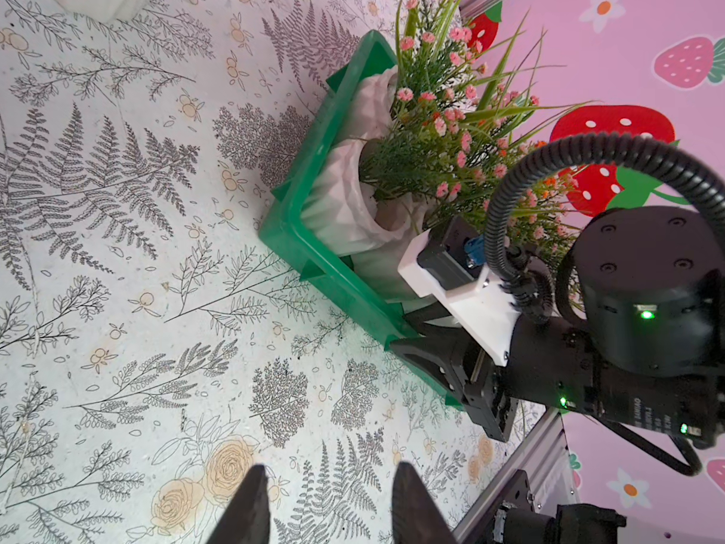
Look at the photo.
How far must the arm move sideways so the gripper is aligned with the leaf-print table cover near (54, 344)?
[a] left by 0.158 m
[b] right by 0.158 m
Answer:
[a]
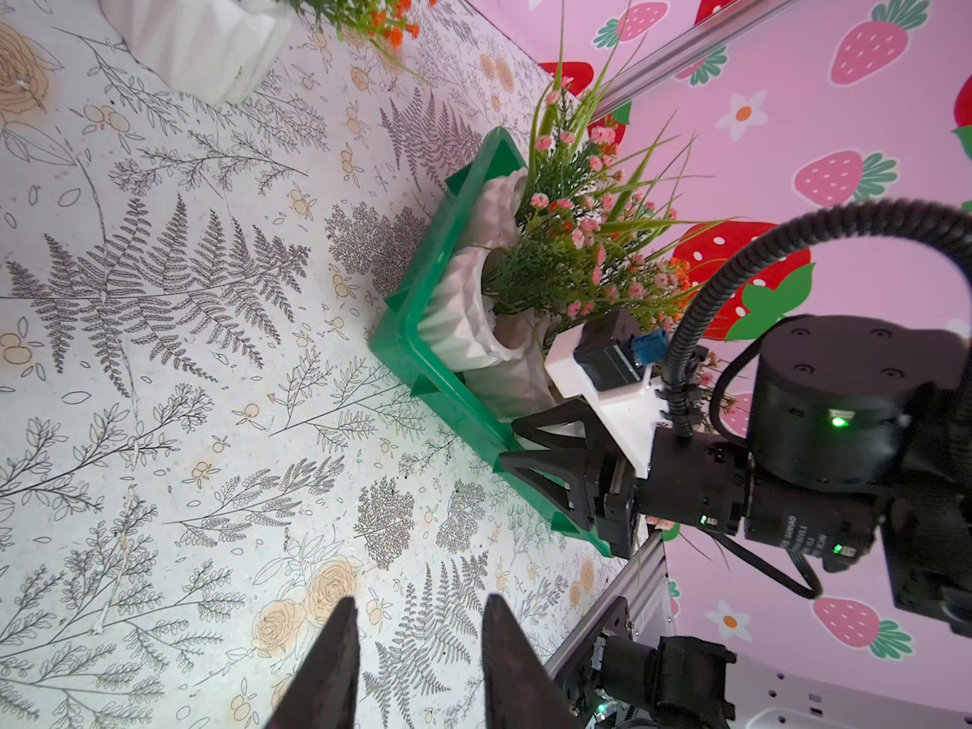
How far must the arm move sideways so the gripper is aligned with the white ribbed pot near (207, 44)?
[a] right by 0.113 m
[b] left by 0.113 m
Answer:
[b]
